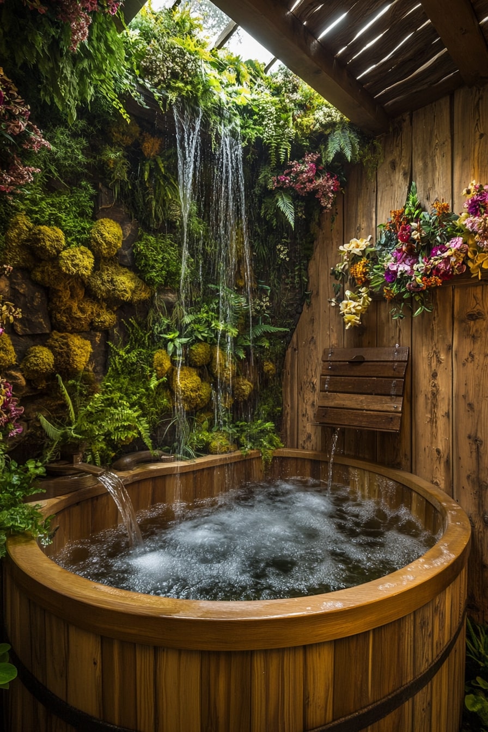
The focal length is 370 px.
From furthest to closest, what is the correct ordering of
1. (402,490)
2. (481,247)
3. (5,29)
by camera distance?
(402,490), (481,247), (5,29)

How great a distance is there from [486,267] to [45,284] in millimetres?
2670

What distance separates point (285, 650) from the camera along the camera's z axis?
1.05 m

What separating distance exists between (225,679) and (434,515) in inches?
63.3

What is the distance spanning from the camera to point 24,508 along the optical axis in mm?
1616

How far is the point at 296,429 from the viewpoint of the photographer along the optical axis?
3.66 metres

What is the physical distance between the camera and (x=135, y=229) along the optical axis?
114 inches

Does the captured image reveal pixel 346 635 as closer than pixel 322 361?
Yes

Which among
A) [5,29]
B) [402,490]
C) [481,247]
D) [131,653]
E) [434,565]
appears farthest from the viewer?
[402,490]

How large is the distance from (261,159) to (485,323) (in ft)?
7.82

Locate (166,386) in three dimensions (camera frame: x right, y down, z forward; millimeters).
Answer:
(-640, 173, 3045)

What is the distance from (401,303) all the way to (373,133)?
4.67 ft

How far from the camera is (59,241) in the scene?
2342mm

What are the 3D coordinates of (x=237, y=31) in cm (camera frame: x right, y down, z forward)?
(-5, -268, 296)

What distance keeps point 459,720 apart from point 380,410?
165 cm

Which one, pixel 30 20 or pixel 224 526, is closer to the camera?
pixel 30 20

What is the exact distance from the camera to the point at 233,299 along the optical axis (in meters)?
3.43

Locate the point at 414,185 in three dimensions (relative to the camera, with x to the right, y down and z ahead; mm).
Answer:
(1240, -1307, 2682)

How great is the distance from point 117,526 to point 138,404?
0.87 m

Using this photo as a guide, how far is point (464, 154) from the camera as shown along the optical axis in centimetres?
245

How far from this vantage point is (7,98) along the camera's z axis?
1.70 m

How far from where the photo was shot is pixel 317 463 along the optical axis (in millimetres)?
3254
